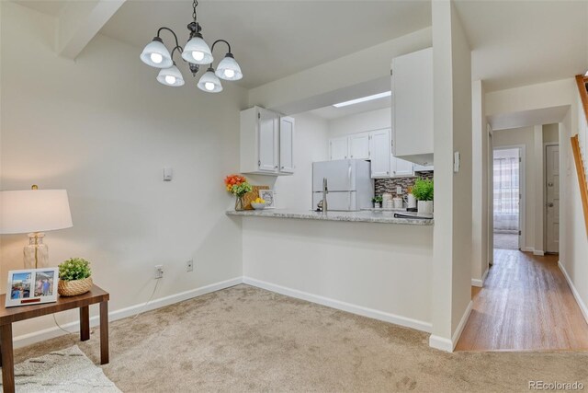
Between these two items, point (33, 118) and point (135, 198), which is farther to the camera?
point (135, 198)

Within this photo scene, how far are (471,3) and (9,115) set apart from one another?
11.0 feet

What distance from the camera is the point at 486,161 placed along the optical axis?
158 inches

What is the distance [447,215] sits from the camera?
207cm

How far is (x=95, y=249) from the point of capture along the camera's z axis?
2.57 m

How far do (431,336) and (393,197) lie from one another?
133 inches

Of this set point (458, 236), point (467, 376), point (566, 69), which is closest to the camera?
point (467, 376)

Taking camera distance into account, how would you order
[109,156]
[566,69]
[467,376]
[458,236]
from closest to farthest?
[467,376] → [458,236] → [109,156] → [566,69]

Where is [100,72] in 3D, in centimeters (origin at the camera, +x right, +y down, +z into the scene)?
(-165, -106, 262)

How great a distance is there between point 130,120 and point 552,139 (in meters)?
7.03

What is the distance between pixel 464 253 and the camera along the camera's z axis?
248 cm

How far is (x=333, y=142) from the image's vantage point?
19.6 ft

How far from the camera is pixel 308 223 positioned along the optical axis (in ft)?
10.4

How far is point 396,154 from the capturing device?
2.47 m

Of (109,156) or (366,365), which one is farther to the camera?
(109,156)

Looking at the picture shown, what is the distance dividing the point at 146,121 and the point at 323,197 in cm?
197

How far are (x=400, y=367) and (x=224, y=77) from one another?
2.20 metres

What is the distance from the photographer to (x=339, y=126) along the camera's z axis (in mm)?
5957

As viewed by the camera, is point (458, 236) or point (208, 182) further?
point (208, 182)

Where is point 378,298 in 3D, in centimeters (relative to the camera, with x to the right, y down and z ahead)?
(74, 89, 267)

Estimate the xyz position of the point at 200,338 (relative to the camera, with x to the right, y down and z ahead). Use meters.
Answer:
(-0.71, 1.08, 2.33)

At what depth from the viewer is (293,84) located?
3.45m

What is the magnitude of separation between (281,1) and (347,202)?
3499 mm
